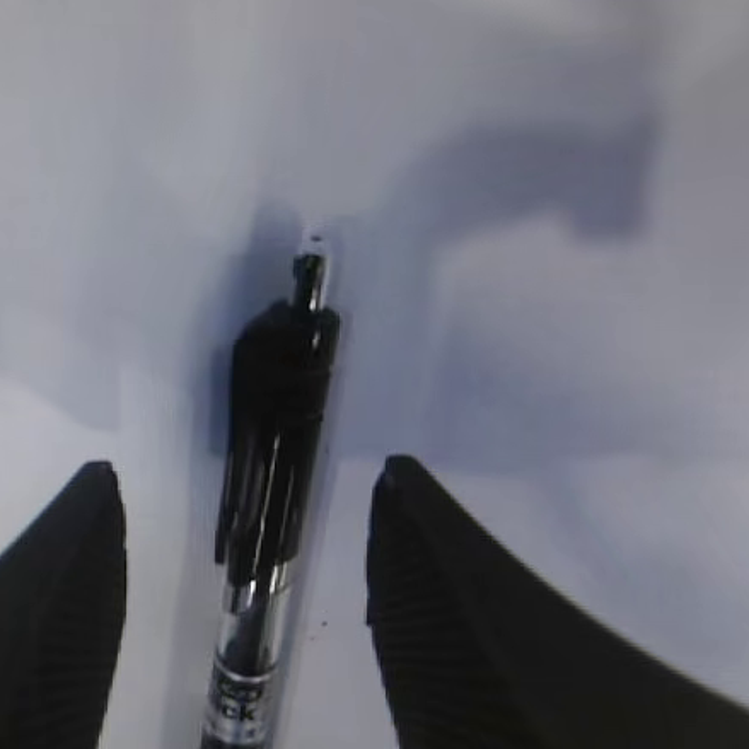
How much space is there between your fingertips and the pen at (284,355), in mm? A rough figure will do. 20 millimeters
